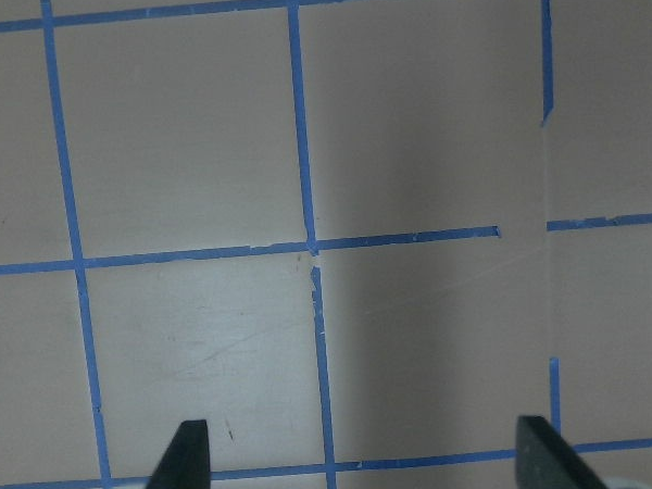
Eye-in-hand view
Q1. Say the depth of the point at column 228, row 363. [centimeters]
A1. The point at column 228, row 363 appears at a camera distance of 52.4 centimeters.

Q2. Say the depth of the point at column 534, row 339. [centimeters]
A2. The point at column 534, row 339 appears at a camera distance of 52.2 centimeters.

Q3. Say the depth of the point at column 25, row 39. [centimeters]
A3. The point at column 25, row 39 appears at a camera distance of 48.9 centimeters.

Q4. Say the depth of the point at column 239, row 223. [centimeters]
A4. The point at column 239, row 223 appears at a camera distance of 50.8 centimeters.

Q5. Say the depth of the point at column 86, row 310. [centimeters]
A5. The point at column 86, row 310 appears at a camera distance of 51.7 centimeters.

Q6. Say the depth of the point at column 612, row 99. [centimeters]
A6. The point at column 612, row 99 appears at a camera distance of 49.7 centimeters.

